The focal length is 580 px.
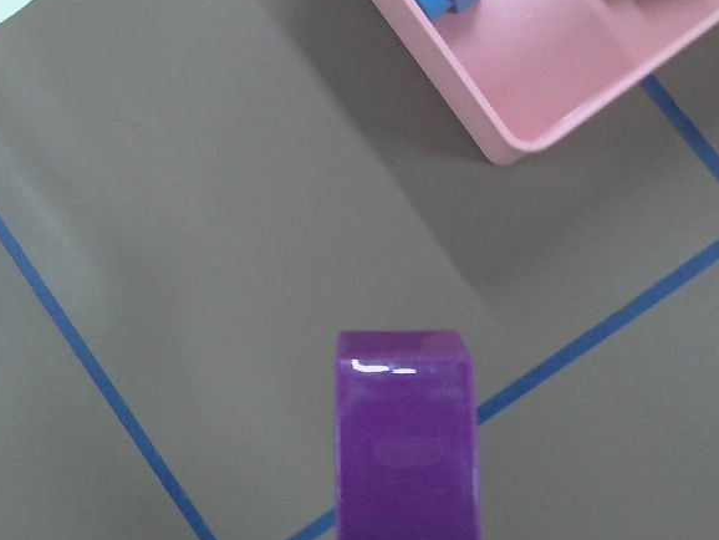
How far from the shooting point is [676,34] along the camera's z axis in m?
0.349

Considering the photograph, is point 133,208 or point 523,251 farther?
point 133,208

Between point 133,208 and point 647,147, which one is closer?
point 647,147

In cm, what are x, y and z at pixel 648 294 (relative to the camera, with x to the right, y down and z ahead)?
(17.7, 1.5, 35.4)

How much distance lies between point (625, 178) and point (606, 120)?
0.125 feet

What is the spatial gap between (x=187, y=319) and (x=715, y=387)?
1.103ft

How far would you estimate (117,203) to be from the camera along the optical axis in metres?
0.393

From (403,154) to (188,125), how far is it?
14.5 cm

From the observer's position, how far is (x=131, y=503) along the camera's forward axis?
39.2 centimetres

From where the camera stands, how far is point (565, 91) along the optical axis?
14.06 inches

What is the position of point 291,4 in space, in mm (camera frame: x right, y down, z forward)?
(-44, -174, 379)

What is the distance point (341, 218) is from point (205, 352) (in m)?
0.127

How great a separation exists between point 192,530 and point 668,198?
37.3cm

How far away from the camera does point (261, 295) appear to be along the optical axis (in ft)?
1.255

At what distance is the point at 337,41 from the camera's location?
37.6cm

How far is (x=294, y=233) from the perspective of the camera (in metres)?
0.380

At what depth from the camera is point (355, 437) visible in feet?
0.412

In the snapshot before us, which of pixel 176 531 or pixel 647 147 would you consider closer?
pixel 647 147

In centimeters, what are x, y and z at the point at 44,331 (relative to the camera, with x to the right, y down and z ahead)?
(-21.7, 4.2, 39.9)

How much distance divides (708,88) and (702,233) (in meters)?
0.087

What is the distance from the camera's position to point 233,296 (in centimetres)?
38.5
